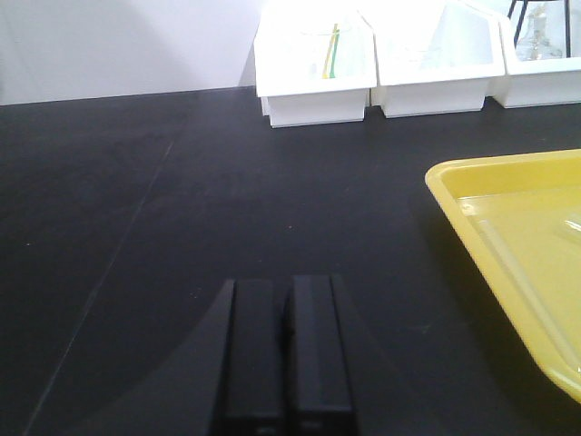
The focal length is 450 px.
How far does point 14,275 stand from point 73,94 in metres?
0.508

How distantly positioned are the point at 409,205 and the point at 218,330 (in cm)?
36.3

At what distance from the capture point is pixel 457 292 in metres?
0.324

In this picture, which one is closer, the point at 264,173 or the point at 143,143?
the point at 264,173

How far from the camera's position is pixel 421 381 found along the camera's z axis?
26.6cm

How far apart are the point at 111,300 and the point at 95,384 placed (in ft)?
0.256

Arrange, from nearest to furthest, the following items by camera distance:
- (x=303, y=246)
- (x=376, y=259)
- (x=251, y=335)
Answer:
(x=251, y=335) < (x=376, y=259) < (x=303, y=246)

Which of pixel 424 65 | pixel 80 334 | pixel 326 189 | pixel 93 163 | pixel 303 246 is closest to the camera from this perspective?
pixel 80 334

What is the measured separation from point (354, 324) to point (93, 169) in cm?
53.2

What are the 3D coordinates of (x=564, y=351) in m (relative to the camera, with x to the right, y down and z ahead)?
(0.173, 0.094, 0.275)

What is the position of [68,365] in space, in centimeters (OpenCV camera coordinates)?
(-14.1, 11.2, 29.9)

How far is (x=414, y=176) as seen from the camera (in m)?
0.472

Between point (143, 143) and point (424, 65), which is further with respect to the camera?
point (424, 65)

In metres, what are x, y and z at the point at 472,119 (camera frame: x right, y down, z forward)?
(0.249, -0.102, 0.586)

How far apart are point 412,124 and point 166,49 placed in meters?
0.438

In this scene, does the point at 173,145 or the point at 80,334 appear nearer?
the point at 80,334

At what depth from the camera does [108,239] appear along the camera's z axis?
424 mm

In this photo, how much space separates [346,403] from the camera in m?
0.070

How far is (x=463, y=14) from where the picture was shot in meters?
0.653

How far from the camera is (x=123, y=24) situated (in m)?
0.746

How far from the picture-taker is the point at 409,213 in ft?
1.357

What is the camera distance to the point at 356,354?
0.269 ft

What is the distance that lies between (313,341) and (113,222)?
403 mm
